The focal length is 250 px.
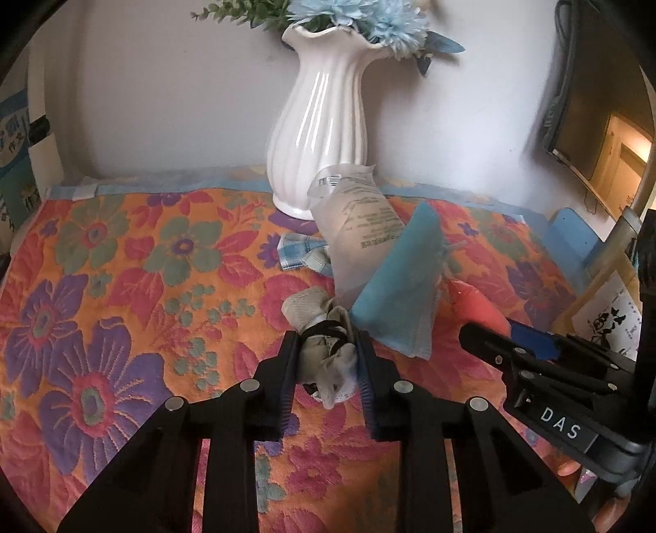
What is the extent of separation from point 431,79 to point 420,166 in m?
0.143

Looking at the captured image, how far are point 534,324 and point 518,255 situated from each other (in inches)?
4.81

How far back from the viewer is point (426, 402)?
0.063m

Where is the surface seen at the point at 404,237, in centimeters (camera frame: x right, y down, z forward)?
(4.7, -2.1, 14.3)

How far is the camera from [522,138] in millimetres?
315

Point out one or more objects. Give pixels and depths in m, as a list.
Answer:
- white ribbed vase (320, 122): 0.166 m
- floral orange quilt (122, 287): 0.141 m
- small blue-checked cloth (303, 252): 0.183 m

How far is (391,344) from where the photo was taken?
140 mm

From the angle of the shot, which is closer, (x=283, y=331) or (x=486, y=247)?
(x=283, y=331)

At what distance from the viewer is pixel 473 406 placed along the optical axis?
0.058 metres

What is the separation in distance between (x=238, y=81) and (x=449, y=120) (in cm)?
29.7

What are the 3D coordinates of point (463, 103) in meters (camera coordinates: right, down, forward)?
(0.208, -0.255, 0.272)

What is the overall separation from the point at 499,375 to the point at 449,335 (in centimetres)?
5.5

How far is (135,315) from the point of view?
0.426 feet

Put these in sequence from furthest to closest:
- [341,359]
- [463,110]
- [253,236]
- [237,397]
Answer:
[463,110]
[253,236]
[341,359]
[237,397]

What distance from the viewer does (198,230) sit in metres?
0.195

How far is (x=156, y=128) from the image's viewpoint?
0.740 feet

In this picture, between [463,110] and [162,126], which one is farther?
[463,110]

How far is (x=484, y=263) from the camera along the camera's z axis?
0.777ft
